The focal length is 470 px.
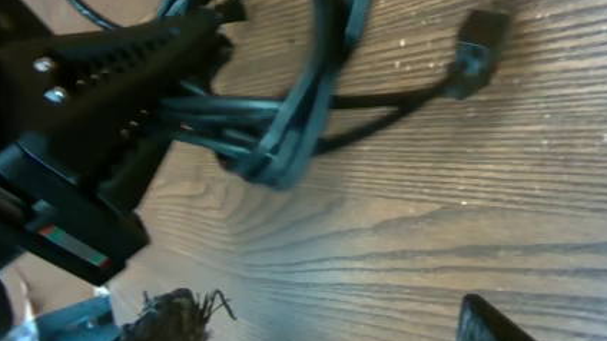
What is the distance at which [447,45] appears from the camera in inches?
7.78

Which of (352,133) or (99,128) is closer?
(99,128)

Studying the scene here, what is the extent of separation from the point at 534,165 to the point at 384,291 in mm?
121

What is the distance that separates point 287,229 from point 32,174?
20.3 cm

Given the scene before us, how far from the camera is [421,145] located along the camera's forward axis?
221mm

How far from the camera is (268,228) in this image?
352 mm

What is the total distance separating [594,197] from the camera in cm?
16.3

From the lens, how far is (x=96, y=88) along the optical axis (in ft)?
0.515

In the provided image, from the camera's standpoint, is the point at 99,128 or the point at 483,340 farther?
the point at 99,128

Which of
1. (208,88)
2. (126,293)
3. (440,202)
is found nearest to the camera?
(208,88)

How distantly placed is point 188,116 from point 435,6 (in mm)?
117

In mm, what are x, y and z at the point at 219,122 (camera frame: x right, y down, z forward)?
(-28, -16, 159)

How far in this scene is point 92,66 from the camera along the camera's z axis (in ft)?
0.580

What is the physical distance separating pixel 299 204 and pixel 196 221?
7.02 inches

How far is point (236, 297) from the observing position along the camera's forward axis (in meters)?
0.424

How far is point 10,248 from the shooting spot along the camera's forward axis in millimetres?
164

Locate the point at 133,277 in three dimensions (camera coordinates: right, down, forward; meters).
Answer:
(-0.235, 0.148, 0.675)

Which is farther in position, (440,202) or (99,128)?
(440,202)

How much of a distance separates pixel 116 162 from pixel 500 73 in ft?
0.492

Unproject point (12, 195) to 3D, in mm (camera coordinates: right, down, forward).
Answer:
(-91, 8, 153)

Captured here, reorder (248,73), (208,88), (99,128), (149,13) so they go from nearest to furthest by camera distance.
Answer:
1. (99,128)
2. (208,88)
3. (248,73)
4. (149,13)

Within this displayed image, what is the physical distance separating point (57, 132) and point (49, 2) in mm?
711

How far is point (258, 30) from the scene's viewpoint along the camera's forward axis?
0.309 m
